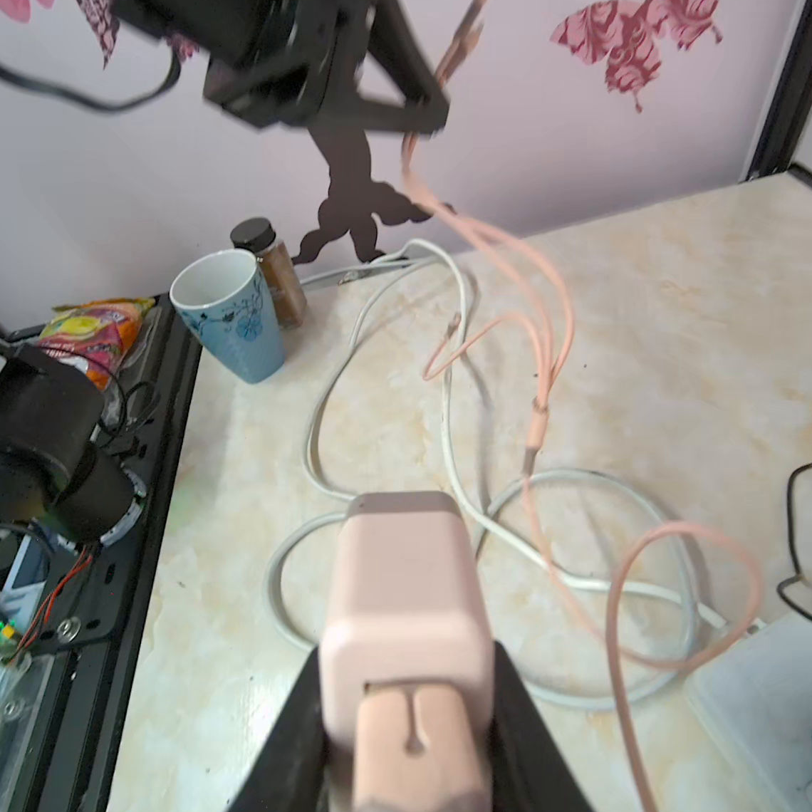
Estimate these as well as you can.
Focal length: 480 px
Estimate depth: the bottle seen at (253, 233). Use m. 0.468
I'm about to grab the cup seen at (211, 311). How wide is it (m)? 0.072
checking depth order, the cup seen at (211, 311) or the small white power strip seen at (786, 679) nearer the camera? small white power strip
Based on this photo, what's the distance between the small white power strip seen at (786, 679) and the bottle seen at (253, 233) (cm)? 49.6
